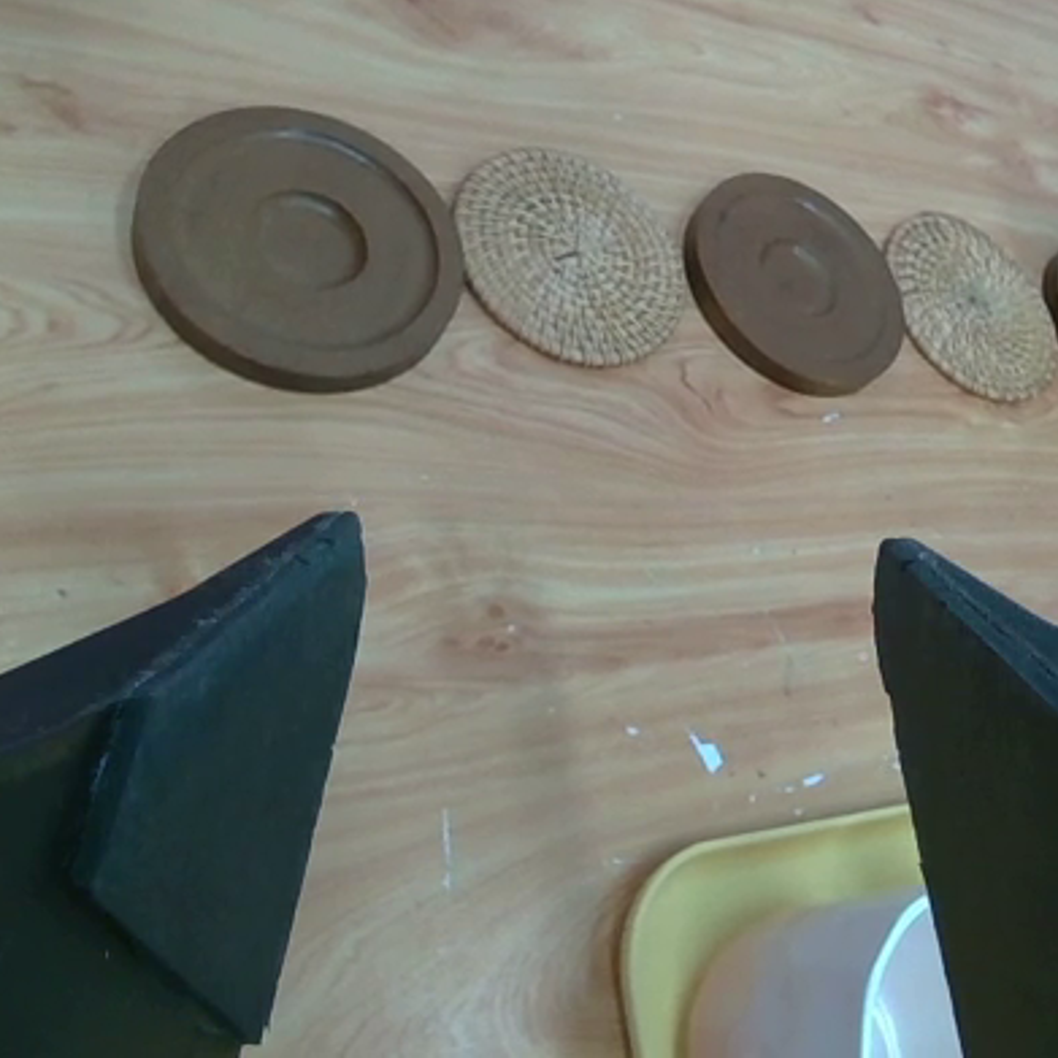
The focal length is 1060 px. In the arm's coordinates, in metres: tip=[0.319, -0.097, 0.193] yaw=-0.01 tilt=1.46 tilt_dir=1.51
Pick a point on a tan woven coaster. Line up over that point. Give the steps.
Tan woven coaster: pixel (569, 258)
Where the gripper would land: (329, 810)
Gap right in the picture ~ 0.054 m
Gap up in the picture ~ 0.212 m
Picture right, in the arm's axes = (cos(yaw), sin(yaw)) = (cos(-0.01), sin(-0.01)) = (1.000, -0.010)
Picture up, in the arm's axes = (-sin(yaw), cos(yaw)) = (0.010, 1.000)
Move = gap right * picture right + gap up * picture up = 0.054 * (1.000, -0.010) + 0.212 * (0.010, 1.000) = (0.056, 0.211) m
Goal = tip + move = (0.319, -0.097) + (0.056, 0.211) = (0.375, 0.114) m
Length of the move = sqrt(0.056**2 + 0.211**2) = 0.218 m
Lined up already (within 0.02 m)? 0.218 >= 0.02, so no
